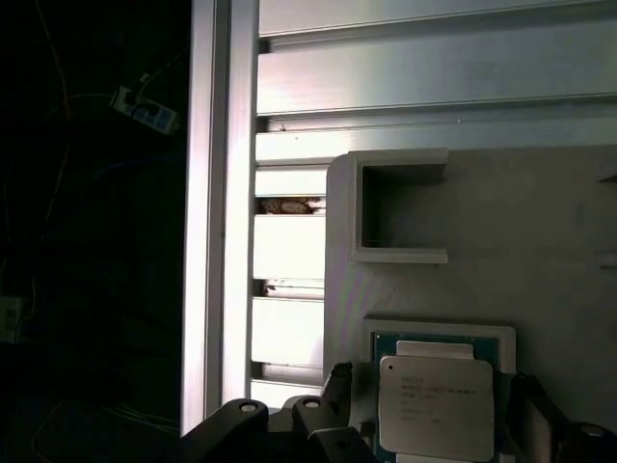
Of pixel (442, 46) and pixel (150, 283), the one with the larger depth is pixel (150, 283).
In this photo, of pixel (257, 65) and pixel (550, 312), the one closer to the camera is pixel (550, 312).
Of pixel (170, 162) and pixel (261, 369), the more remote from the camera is pixel (170, 162).
